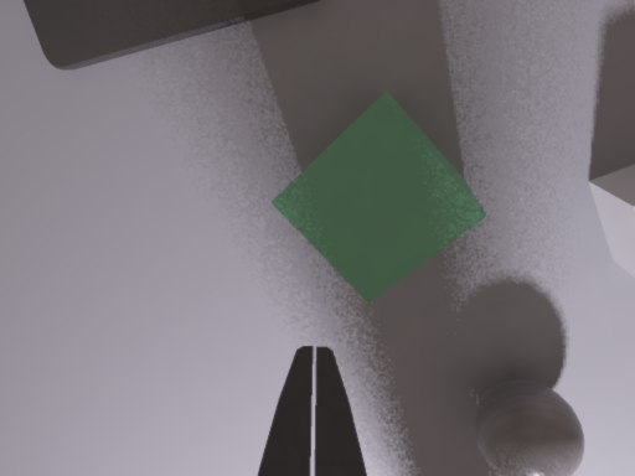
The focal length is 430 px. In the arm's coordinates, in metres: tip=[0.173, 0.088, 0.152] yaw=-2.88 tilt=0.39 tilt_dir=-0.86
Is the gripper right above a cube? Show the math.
Cube: pixel (380, 200)
Spot straight below the gripper: (351, 233)
Error right in the picture ≈ 0.016 m
Error up in the picture ≈ 0.036 m
Picture right, in the arm's axes = (cos(yaw), sin(yaw)) = (cos(-2.88), sin(-2.88)) = (-0.966, -0.259)
Picture up, in the arm's axes = (-sin(yaw), cos(yaw)) = (0.259, -0.966)
Move = error right × picture right + error up × picture up = 0.016 × (-0.966, -0.259) + 0.036 × (0.259, -0.966) = (-0.006, -0.039) m
Goal = tip + move = (0.173, 0.088) + (-0.006, -0.039) = (0.167, 0.049) m
Distance to move = √((-0.006)² + (-0.039)²) = 0.039 m
Lined up (within 0.02 m)? 0.039 ≥ 0.02, so no
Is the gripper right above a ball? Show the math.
Ball: pixel (528, 430)
Spot straight below the gripper: (351, 233)
Error right in the picture ≈ 0.094 m
Error up in the picture ≈ -0.078 m
Picture right, in the arm's axes = (cos(yaw), sin(yaw)) = (cos(-2.88), sin(-2.88)) = (-0.966, -0.259)
Picture up, in the arm's axes = (-sin(yaw), cos(yaw)) = (0.259, -0.966)
Move = error right × picture right + error up × picture up = 0.094 × (-0.966, -0.259) + (-0.078) × (0.259, -0.966) = (-0.111, 0.051) m
Goal = tip + move = (0.173, 0.088) + (-0.111, 0.051) = (0.062, 0.139) m
Distance to move = √((-0.111)² + 0.051²) = 0.122 m
Lined up (within 0.02 m)? 0.122 ≥ 0.02, so no
